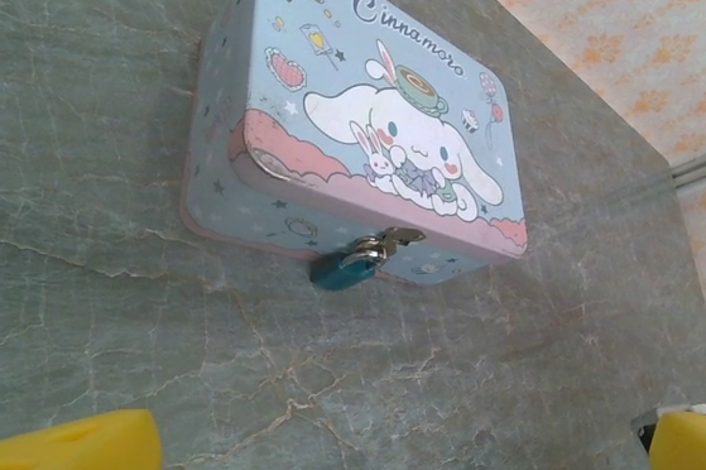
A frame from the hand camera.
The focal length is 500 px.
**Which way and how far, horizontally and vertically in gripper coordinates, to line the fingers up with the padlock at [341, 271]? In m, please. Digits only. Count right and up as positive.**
[-0.03, -0.05]

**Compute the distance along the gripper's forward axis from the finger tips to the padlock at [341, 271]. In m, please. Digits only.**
0.16

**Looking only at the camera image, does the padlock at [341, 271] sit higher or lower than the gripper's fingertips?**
higher

